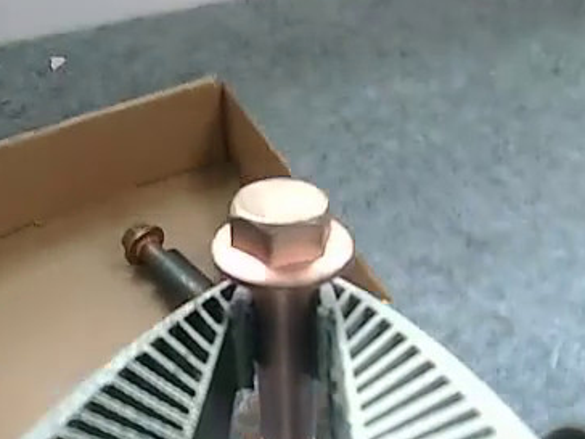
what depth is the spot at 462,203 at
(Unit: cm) 36.7 cm
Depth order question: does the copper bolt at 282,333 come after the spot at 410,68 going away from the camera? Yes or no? no
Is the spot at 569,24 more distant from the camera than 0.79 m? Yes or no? no
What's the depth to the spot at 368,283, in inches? 10.8 in
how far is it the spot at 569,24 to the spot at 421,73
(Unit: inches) 4.6 in
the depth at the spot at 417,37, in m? 0.462 m
